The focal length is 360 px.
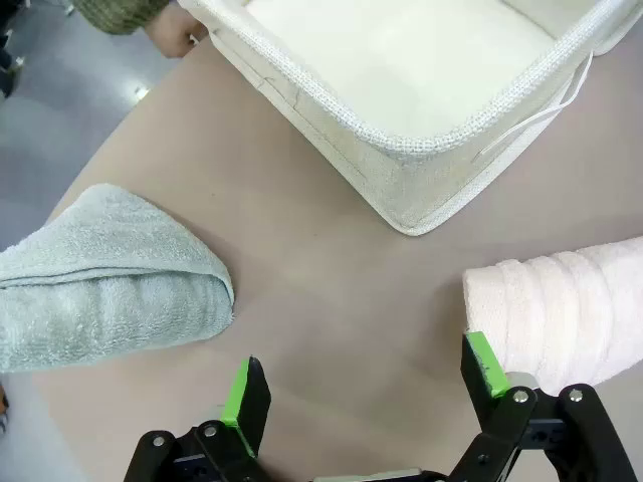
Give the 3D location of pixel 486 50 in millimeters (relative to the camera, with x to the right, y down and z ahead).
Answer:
(131, -154, 238)

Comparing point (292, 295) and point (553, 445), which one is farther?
point (292, 295)

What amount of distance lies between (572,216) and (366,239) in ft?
0.502

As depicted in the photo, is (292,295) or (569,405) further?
(292,295)

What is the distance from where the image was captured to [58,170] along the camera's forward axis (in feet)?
5.062

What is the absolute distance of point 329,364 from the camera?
0.247m

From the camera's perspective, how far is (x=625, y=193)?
206mm

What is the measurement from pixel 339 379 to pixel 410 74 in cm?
23.0

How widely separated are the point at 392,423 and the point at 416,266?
11.2 cm

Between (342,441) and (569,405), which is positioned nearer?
(569,405)

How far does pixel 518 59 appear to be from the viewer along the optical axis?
23.1 cm

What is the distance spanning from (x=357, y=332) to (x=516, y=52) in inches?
9.89

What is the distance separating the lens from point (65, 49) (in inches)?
67.33

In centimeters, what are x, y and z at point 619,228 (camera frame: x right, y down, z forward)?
(22.2, -1.3, 20.6)

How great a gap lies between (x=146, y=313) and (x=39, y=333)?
2.61 inches

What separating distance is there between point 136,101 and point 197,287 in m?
1.604

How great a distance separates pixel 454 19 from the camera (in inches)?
9.73

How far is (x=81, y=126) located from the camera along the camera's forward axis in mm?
1534

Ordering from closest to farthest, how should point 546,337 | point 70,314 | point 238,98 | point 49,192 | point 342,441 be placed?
point 70,314
point 546,337
point 342,441
point 238,98
point 49,192

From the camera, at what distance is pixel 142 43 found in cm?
150.1

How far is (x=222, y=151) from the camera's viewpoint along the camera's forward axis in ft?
0.932

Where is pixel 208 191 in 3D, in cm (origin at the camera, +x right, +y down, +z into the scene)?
(-9.0, -4.4, 28.3)

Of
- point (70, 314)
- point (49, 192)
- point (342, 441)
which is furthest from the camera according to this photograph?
point (49, 192)
